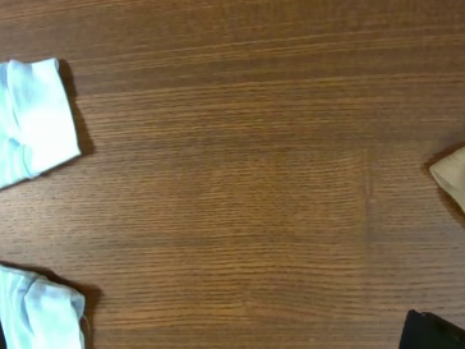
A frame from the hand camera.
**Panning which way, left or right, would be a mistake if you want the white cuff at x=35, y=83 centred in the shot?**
right

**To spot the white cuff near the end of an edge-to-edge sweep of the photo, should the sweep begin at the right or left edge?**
right

